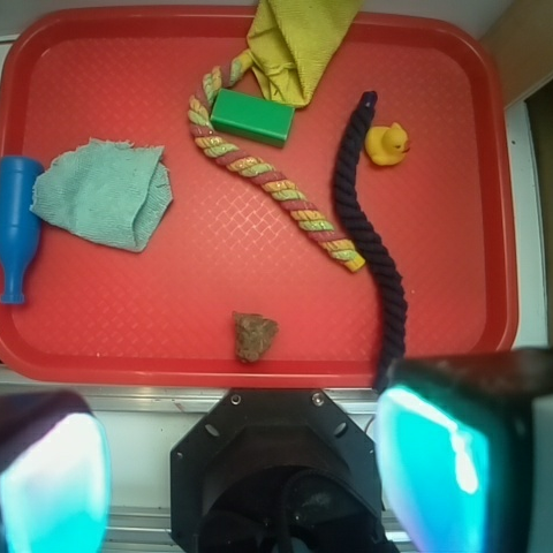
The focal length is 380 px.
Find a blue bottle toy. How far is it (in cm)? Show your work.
Pixel: (15, 226)
Edge pixels: (14, 303), (20, 156)
Apparent span = √((20 − 14)² + (303 − 156)²) = 147 px
Actual span ≈ 10.4 cm
Depth = focal length × actual span / apparent span = 380 × 10.4 / 147 = 26.9 cm
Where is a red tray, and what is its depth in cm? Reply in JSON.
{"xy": [183, 334], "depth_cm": 28.2}
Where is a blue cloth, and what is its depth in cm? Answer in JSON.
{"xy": [105, 194], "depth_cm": 28.0}
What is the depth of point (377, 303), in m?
0.29
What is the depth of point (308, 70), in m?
0.29
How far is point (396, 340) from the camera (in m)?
0.27
